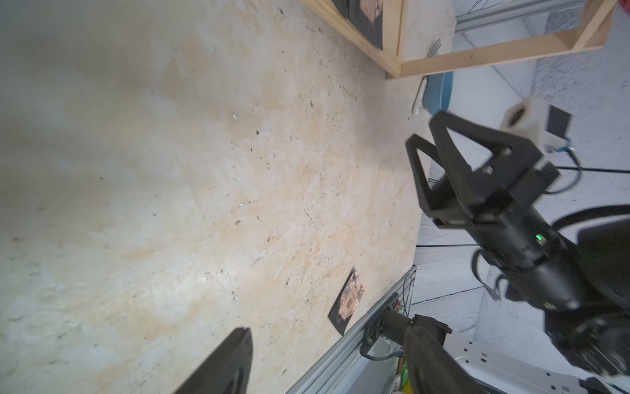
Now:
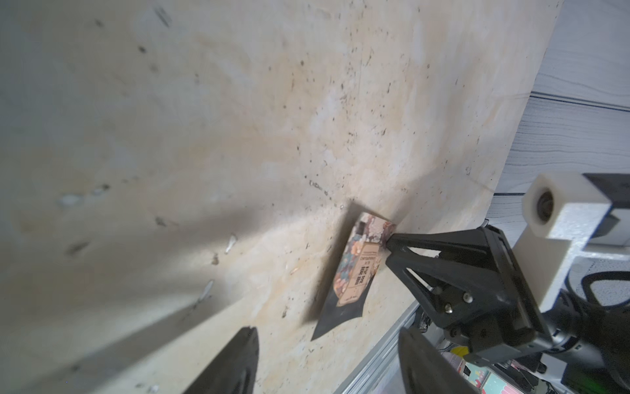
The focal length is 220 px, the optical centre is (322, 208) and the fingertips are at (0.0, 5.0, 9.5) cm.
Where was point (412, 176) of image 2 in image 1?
[353, 219]
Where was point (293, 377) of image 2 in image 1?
[285, 334]
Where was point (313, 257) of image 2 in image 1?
[303, 252]
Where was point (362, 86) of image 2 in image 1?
[328, 174]
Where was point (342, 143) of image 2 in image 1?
[319, 197]
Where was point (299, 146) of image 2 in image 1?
[303, 196]
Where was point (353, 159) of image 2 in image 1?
[323, 205]
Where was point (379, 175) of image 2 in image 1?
[335, 215]
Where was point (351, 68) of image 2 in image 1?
[324, 167]
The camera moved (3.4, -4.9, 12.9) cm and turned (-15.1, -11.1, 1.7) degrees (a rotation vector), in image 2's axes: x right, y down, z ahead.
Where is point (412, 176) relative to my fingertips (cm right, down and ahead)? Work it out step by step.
In image 1: (353, 219)
Lens distortion: small, but non-square pixels can throw off triangulation
Depth by eye ~ 19.3 cm
Right of the camera = (x - centre x) * depth / focal length = (412 - 322) * 19.3 / 220 = 7.9 cm
Down from the camera = (y - centre y) * depth / focal length = (176 - 208) * 19.3 / 220 = -2.8 cm
Offset = (right, down, depth) - fingertips = (7.9, -2.8, 19.3) - (0.0, 5.0, 9.5) = (7.9, -7.8, 9.8) cm
Between the fingers? no
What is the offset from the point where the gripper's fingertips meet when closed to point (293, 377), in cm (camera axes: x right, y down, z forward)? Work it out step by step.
In image 1: (285, 334)
Lens distortion: small
Corrected for the turn = (285, 334) rotated by (15.1, 11.1, -1.7) degrees = (332, 265)
Shift in y = 265 - 377 = -112 px
Pixels from centre = 265 - 208 = 57 px
Depth = (focal length * move down - pixels from centre * move ahead) / shift = (220 * (-4.9) - 57 * 12.9) / (-112) = (-1078 - 735.3) / (-112) = -1813.3 / (-112) = 16.2 cm
Right of the camera ~ -2.2 cm
Down from the camera ~ 11.6 cm
Offset = (right, down, depth) - fingertips = (-2.2, 11.6, 16.2) - (0.0, 5.0, 9.5) = (-2.2, 6.6, 6.7) cm
Between the fingers? no
